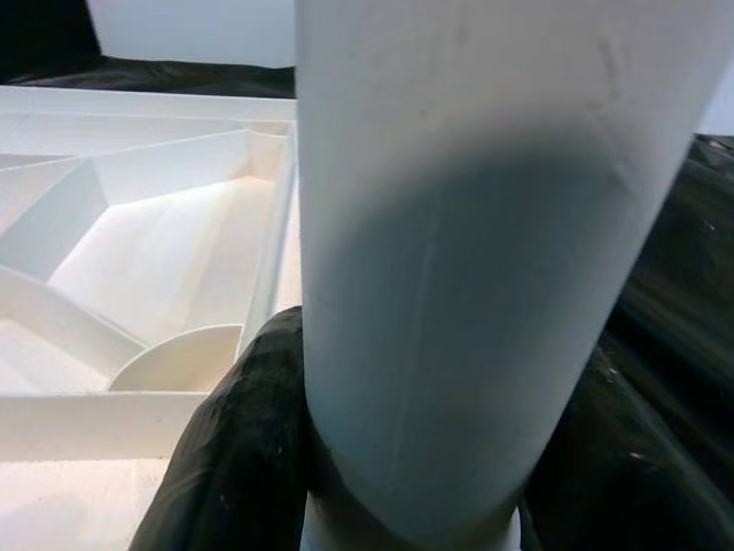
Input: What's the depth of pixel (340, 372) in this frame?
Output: 5.5 cm
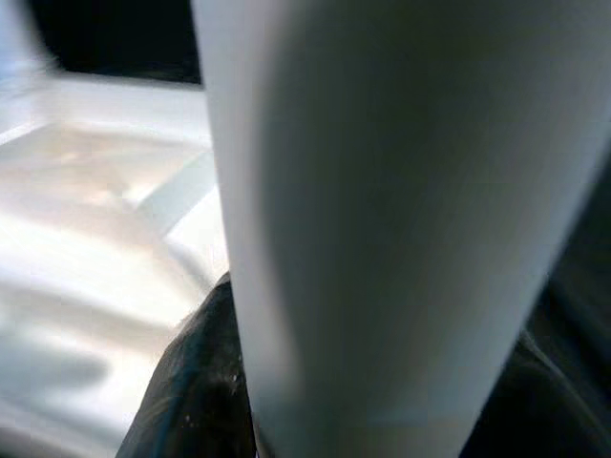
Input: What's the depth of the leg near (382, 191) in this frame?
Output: 5.8 cm
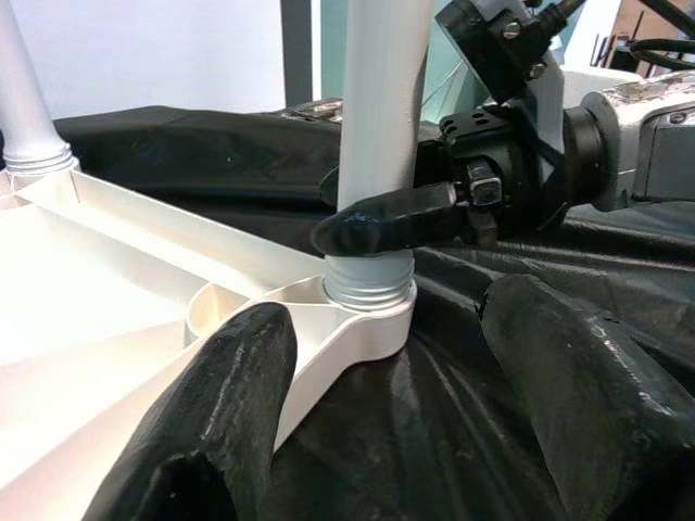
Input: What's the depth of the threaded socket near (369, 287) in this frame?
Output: 21.4 cm
